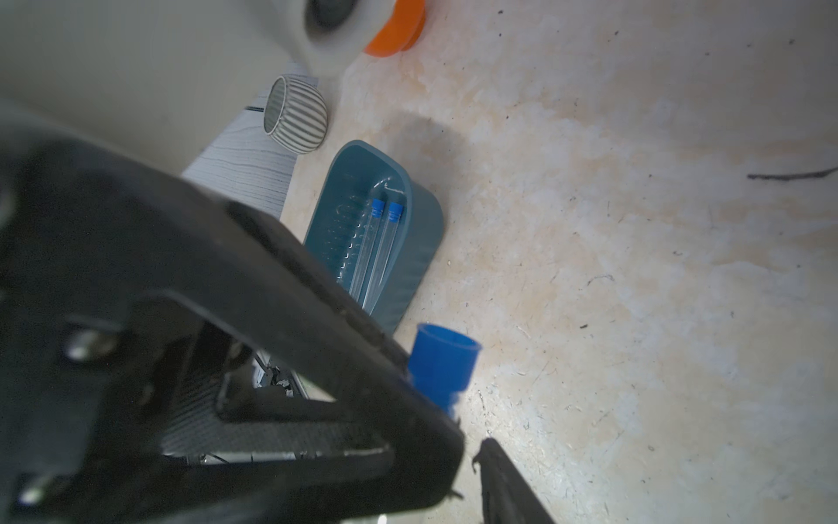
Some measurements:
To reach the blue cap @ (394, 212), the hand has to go left.
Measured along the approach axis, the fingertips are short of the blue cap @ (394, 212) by 27 cm.
